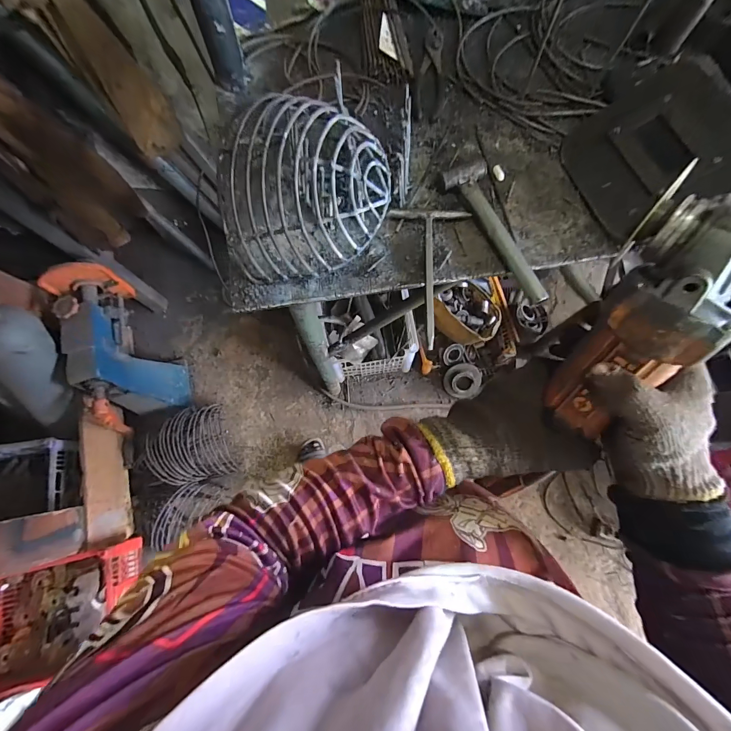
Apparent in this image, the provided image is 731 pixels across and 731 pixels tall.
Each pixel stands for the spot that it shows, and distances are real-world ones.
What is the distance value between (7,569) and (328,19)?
133.0 cm

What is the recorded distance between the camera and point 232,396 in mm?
1378

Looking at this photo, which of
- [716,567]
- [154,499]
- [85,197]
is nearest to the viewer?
[716,567]

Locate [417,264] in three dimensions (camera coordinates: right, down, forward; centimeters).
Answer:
(7.3, -14.3, 48.8)

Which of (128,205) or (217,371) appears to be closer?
(128,205)

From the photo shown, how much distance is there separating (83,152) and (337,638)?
117.4 cm

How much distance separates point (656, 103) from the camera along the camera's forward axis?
0.48m

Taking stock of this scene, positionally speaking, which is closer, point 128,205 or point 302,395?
point 128,205

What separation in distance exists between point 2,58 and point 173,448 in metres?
1.09

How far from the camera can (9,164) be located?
0.70 meters

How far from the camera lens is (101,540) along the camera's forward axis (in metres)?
1.06

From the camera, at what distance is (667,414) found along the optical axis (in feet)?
0.80

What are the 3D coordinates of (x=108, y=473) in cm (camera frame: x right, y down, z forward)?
(-84.0, 35.3, 113.3)

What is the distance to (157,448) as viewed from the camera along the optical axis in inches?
45.38

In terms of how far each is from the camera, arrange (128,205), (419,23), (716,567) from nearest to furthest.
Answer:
(716,567)
(419,23)
(128,205)

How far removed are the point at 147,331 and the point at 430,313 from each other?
1370 mm

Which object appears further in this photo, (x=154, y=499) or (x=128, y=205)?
(x=154, y=499)

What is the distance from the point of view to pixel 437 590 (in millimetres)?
200

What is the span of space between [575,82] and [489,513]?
2.354 ft

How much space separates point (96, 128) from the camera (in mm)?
1126

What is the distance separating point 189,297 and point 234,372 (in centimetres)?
38.8

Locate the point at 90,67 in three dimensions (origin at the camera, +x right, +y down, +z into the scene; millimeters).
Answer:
(-634, -685, 798)

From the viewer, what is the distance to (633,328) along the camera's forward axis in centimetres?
24.0
